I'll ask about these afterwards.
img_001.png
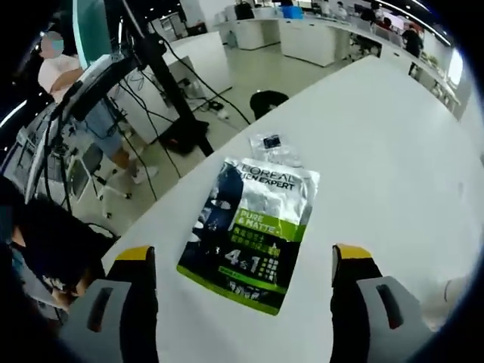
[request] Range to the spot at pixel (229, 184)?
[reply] About 18.5 centimeters from the camera.
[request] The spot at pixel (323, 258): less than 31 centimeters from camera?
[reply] yes
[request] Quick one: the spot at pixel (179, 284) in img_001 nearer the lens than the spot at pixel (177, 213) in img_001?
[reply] yes
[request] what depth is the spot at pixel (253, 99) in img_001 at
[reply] The camera is 102.7 centimeters from the spot at pixel (253, 99) in img_001.
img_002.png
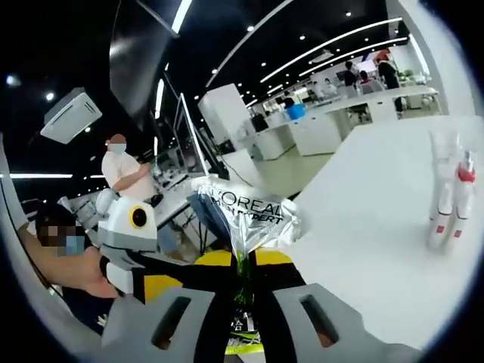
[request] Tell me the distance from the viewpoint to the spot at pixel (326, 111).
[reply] About 224.2 centimeters from the camera.
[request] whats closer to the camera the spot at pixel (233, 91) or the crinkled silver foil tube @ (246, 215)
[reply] the crinkled silver foil tube @ (246, 215)
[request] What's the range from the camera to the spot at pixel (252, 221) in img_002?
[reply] I'd say 10.5 centimeters.
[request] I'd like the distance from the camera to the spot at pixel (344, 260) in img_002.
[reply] I'd estimate 21.4 centimeters.
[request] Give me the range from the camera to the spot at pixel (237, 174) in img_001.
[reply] The depth is 19.0 centimeters.
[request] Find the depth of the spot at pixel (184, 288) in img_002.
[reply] 5.7 centimeters.
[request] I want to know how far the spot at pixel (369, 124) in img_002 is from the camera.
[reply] It's about 71.6 centimeters away.
